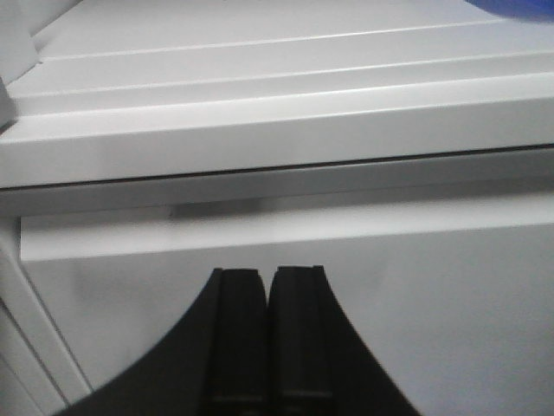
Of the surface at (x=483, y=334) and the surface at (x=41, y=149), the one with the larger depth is the surface at (x=483, y=334).
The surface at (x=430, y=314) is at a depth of 25 centimetres.
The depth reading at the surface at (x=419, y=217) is 22 centimetres.
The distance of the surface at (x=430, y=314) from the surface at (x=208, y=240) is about 14 centimetres.
